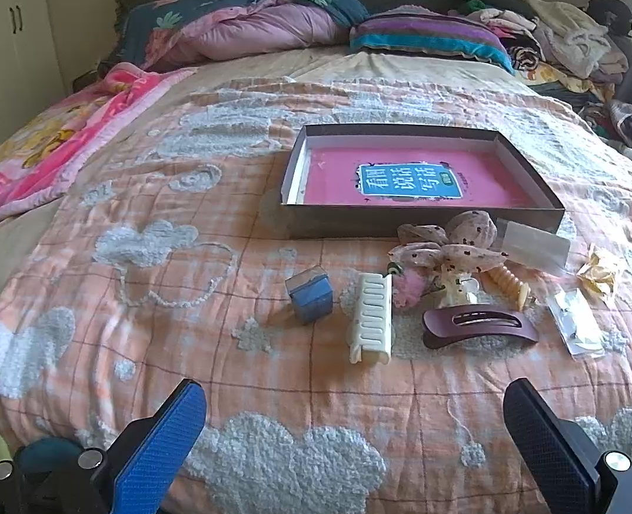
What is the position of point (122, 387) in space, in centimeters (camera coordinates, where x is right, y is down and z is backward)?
(-16.5, 10.4, -25.8)

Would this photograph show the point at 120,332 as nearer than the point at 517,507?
No

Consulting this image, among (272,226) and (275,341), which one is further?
(272,226)

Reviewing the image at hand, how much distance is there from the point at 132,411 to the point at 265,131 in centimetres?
48.0

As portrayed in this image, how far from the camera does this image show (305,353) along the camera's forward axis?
0.893 ft

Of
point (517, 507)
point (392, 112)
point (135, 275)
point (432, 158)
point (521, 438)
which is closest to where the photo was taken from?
point (521, 438)

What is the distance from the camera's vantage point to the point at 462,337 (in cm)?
25.5

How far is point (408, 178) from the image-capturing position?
17.29 inches

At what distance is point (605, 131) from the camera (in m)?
1.158

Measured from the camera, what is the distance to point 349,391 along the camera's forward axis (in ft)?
0.811

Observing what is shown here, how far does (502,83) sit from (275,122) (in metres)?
0.743

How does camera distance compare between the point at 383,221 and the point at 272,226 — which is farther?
the point at 272,226

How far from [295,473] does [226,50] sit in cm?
143.0

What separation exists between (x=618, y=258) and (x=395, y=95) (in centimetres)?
58.5

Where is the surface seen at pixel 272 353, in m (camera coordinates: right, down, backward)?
(-0.035, 0.074, -0.274)

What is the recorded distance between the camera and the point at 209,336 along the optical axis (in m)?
0.287

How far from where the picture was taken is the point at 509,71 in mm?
1134

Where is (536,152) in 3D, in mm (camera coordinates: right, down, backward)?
(374, -189, -523)

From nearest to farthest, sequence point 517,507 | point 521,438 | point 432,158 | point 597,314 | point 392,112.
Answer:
point 521,438 < point 517,507 < point 597,314 < point 432,158 < point 392,112

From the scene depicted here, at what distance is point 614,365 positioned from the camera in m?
0.225

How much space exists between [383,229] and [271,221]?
0.121 m

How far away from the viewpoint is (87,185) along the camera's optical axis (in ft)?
1.713

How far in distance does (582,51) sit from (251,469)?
2007 millimetres
